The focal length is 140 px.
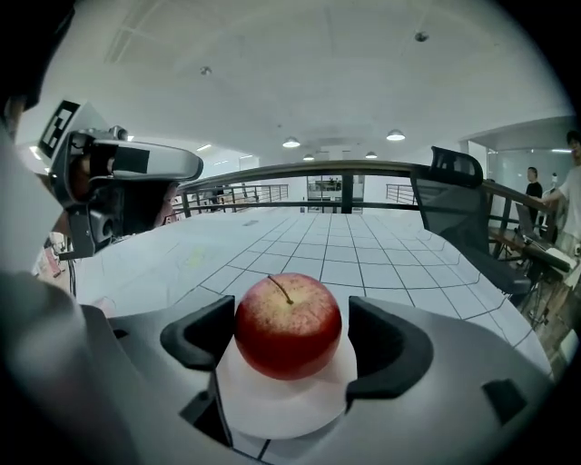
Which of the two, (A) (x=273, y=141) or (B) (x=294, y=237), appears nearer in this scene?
(B) (x=294, y=237)

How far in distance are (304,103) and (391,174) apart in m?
3.855

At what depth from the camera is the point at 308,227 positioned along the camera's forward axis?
0.471 meters

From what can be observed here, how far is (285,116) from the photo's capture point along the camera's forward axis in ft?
11.365

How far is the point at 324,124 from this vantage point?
3.866 meters

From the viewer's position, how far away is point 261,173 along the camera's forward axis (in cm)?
80.6

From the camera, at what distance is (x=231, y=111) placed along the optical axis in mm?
2719

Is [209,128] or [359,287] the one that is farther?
[209,128]

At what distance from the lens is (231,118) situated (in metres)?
2.864

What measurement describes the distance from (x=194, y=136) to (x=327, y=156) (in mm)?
5071

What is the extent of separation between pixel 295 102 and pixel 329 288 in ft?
14.254

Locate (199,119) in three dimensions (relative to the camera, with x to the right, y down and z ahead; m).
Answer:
(-1.984, -2.412, 2.204)

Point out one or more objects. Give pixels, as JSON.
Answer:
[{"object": "small white plate", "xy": [280, 400]}, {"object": "red apple", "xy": [288, 324]}]

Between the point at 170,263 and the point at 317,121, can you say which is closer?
the point at 170,263

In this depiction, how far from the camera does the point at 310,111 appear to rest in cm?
321.5

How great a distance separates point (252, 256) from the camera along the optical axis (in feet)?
0.943

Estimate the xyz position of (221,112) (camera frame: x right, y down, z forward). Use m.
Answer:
(-1.657, -2.838, 2.518)

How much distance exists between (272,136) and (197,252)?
555.0cm
